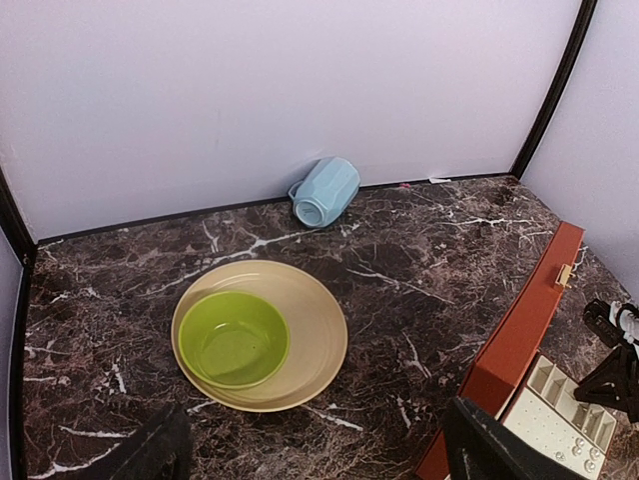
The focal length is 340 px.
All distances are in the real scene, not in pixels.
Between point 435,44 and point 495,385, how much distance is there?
0.564 meters

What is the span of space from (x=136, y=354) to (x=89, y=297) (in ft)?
0.372

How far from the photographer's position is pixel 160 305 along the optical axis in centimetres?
39.8

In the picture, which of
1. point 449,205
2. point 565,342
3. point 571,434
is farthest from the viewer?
point 449,205

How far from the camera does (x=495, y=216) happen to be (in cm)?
66.4

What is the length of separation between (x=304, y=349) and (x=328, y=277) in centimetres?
12.5

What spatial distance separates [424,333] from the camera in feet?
1.407

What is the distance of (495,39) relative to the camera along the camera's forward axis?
0.539 meters

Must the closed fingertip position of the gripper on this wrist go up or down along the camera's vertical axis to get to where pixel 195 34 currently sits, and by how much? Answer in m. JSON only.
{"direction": "up", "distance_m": 0.317}

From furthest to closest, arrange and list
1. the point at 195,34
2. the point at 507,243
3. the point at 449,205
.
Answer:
the point at 449,205 → the point at 507,243 → the point at 195,34

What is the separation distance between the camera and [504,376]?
0.505ft

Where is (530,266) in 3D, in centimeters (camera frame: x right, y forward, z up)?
(42.2, 56.6, -4.8)

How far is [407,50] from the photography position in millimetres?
500

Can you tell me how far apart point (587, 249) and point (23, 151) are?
112.7cm

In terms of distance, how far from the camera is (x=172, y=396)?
0.319 metres

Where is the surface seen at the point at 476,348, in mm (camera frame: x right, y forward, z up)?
(228, 419, -147)

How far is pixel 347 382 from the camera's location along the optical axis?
1.200 ft

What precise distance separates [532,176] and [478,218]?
398mm

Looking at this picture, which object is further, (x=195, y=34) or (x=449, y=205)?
(x=449, y=205)

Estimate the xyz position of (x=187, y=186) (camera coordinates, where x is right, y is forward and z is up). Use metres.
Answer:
(-0.197, 0.517, 0.087)

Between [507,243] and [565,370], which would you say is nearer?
[565,370]

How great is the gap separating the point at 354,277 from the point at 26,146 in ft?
1.681

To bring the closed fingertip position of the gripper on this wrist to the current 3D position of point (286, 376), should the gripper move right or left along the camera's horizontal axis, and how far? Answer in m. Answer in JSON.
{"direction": "left", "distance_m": 0.030}

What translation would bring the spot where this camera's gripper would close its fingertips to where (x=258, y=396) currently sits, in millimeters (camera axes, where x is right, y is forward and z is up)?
(-58, 239, -108)

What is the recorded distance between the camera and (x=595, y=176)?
66.5cm

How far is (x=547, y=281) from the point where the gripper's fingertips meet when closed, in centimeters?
21.2

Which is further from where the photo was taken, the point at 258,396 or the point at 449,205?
the point at 449,205
